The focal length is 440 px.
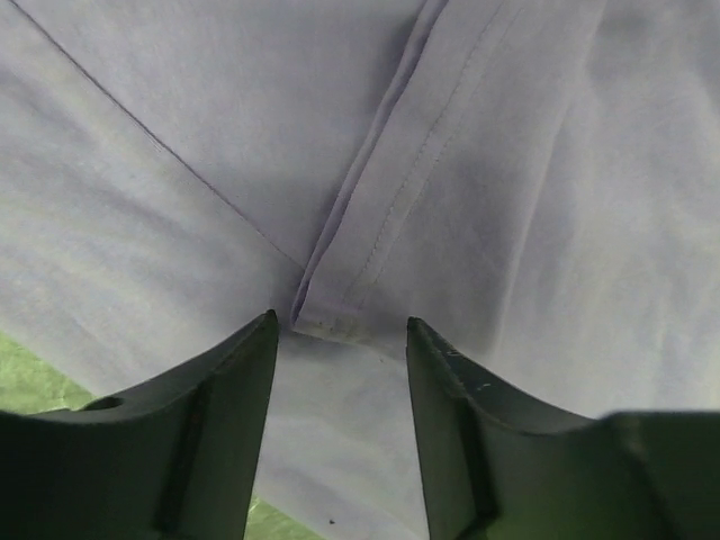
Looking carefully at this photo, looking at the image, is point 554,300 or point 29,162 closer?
point 29,162

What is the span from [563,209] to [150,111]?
5.31 inches

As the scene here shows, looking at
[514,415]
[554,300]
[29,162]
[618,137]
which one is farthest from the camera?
[554,300]

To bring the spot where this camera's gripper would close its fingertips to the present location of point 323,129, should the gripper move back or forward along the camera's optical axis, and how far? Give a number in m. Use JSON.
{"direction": "back", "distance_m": 0.020}

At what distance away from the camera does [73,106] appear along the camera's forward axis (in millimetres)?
117

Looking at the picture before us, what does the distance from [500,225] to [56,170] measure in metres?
0.138

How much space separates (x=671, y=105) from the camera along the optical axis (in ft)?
0.461

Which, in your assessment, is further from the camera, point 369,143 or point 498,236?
point 498,236

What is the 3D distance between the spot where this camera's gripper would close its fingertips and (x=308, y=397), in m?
0.046

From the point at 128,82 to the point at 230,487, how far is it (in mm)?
105

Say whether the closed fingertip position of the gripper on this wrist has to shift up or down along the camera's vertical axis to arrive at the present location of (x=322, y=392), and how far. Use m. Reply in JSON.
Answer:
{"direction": "down", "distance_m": 0.030}

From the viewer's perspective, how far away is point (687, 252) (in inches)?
6.78

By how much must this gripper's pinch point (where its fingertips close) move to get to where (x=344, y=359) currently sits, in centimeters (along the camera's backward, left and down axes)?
(-2.1, -0.1, 1.6)

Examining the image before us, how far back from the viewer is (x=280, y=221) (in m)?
0.141

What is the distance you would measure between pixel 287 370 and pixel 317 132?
0.293 feet

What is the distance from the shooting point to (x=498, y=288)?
0.162m

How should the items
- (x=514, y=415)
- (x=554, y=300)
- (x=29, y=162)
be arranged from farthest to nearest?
1. (x=554, y=300)
2. (x=29, y=162)
3. (x=514, y=415)

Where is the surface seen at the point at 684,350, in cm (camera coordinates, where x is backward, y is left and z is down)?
(-19.9, -14.9, 3.6)

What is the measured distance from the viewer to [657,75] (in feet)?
0.444

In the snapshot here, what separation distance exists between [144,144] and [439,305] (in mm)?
109

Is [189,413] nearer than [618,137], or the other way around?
[189,413]

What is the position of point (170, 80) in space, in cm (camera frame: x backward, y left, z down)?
(-11.7, 5.0, -5.2)

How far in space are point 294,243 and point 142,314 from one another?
0.059m

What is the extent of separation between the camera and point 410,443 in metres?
0.201

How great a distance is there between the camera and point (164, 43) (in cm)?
11.3

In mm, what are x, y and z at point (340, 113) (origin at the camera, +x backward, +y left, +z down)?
(-127, 5, -46)

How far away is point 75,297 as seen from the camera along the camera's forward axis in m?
0.145
